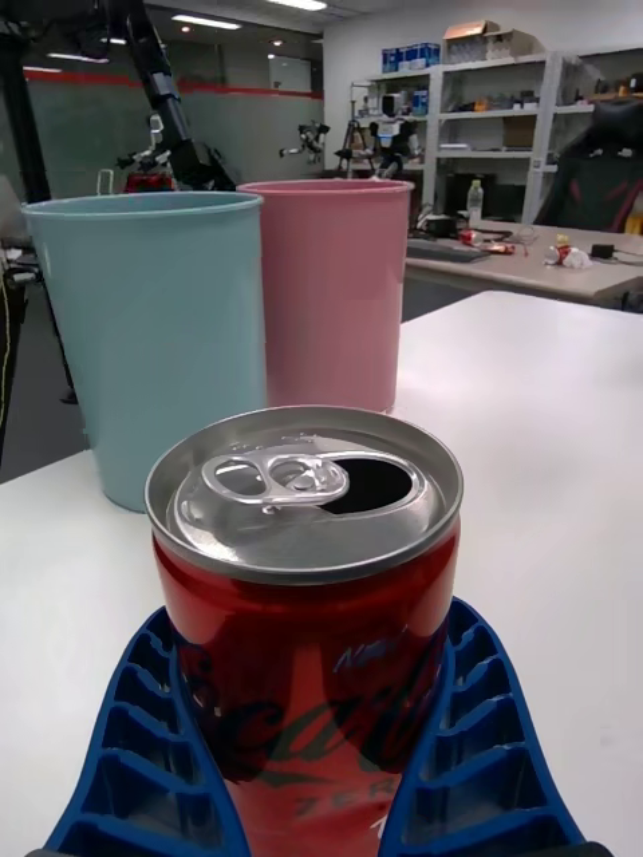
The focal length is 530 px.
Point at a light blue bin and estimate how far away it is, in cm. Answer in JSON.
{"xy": [154, 323], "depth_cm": 33.5}
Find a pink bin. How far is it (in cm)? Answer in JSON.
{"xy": [334, 272], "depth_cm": 44.9}
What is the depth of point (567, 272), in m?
1.570
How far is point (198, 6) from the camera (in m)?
6.179
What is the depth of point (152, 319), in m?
0.333
